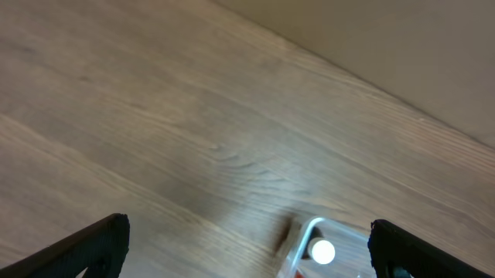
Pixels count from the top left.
Estimate the distance from the fingertips to the white cap. Report lengths in millimeters. A rough figure will do. Number only.
=> 272
